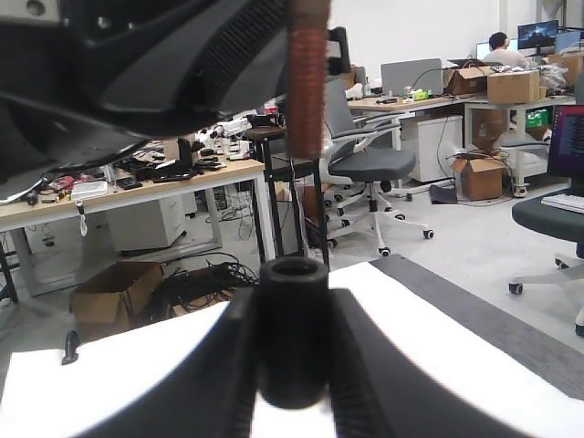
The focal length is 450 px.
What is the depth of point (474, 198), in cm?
321.9
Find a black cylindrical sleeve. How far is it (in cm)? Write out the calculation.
Location: (293, 341)
Edge pixels: (292, 256), (296, 409)
Size in pixels = sqrt((296 - 292)**2 + (409 - 256)**2) = 153 px
Physical size ~ 3.6 cm
Distance from the camera = focal length * physical size / size in pixels = 450 * 3.6 / 153 = 10.6 cm
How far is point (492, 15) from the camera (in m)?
4.547
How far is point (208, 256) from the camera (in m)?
2.864
